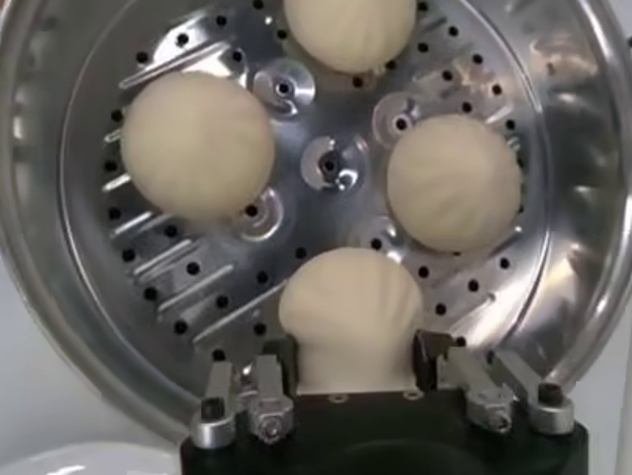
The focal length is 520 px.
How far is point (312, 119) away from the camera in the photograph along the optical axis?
10.58 inches

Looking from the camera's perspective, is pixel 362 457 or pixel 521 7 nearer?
pixel 362 457

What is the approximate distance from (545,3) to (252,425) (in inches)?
10.09

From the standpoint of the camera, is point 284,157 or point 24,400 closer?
point 284,157

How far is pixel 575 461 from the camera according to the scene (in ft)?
0.44

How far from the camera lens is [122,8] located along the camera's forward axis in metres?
0.25

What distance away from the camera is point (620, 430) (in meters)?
0.46

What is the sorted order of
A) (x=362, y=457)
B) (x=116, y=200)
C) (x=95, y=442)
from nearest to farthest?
1. (x=362, y=457)
2. (x=116, y=200)
3. (x=95, y=442)

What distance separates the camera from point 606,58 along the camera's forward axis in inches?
10.16

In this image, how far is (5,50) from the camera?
21.3cm

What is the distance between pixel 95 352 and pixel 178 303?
4.4 centimetres

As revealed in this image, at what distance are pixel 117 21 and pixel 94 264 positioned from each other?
0.12 metres

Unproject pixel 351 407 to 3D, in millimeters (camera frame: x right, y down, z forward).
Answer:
(11, 51, 158)

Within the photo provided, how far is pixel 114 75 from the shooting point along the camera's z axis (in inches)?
10.00

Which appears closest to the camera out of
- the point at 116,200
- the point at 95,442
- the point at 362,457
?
the point at 362,457

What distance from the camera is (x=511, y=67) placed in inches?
11.29

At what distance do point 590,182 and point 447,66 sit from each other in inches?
3.91

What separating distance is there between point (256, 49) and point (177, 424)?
0.627 ft

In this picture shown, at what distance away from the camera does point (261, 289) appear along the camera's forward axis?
10.69 inches

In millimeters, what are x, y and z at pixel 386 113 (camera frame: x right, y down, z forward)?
(37, -66, 273)

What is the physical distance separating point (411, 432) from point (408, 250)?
0.14m

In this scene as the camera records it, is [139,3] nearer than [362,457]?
No

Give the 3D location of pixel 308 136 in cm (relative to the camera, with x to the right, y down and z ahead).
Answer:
(-0.4, -5.2, 26.7)
